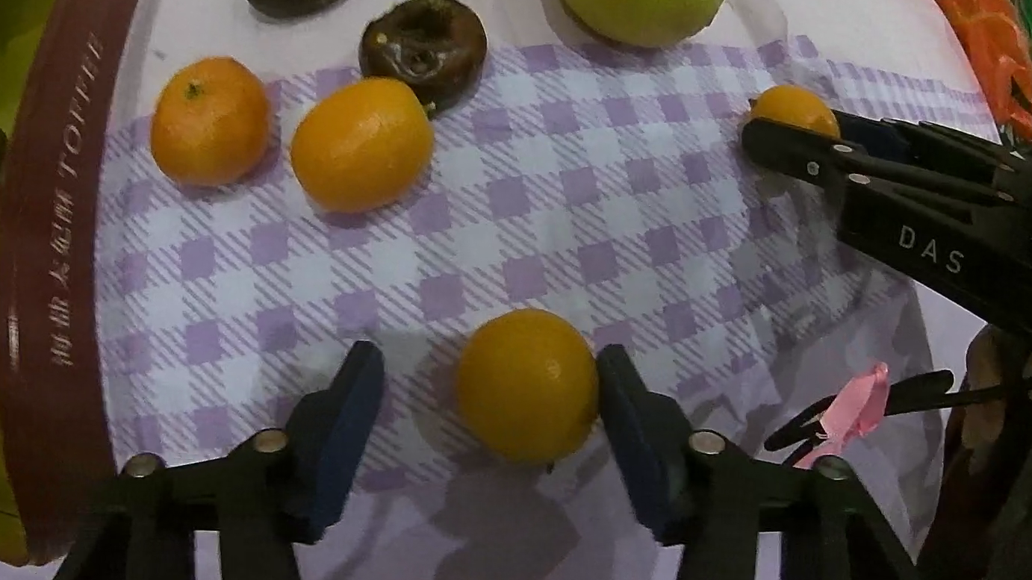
**How wide is the tangerine located at (528, 388) where the fingers would close on it? (in cm) A rough figure will do. Don't use digits.**
Three centimetres.

**Give me the depth of the dark fruit located at (429, 42). (in cm) A rough figure will do. Don't use digits.**
Thirteen centimetres.

